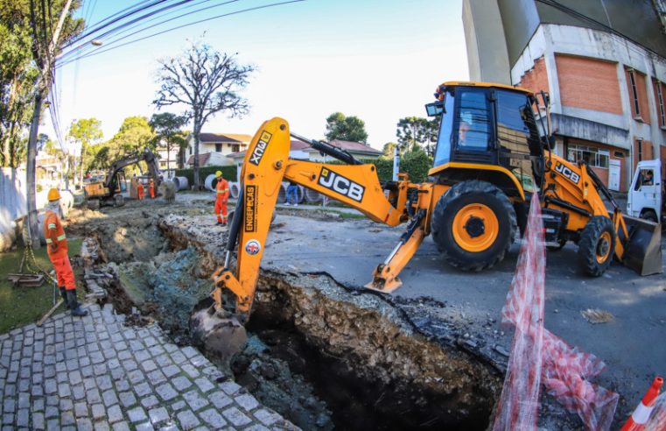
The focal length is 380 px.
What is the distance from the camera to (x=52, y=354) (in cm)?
395

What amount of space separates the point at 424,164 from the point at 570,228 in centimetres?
1528

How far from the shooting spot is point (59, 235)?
492cm

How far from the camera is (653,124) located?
17281 mm

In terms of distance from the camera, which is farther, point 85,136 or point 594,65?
point 85,136

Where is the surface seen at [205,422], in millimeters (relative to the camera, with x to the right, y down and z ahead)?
(-978, 1584, 2873)

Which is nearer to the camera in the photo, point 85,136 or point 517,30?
point 517,30

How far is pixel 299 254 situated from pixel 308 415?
3.53 metres

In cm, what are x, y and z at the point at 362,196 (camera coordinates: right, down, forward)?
(39, -25, 489)

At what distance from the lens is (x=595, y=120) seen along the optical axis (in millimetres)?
16641

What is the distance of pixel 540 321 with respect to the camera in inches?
161

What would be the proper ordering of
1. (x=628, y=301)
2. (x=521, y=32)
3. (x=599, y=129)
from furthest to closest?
1. (x=521, y=32)
2. (x=599, y=129)
3. (x=628, y=301)

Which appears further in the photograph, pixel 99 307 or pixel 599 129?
pixel 599 129

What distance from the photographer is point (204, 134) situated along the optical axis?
47.6 metres

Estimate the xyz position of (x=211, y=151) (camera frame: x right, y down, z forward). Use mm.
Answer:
(-15015, -7939, 46344)

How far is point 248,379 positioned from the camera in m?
4.05

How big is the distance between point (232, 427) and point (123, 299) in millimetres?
4006

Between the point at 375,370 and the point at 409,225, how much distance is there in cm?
216

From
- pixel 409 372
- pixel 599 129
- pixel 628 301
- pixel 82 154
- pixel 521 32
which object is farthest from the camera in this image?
pixel 82 154

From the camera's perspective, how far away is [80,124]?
2007 inches

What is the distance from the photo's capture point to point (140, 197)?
21219 mm

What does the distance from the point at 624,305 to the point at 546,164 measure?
2.29 meters

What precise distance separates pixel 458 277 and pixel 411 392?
2207 millimetres
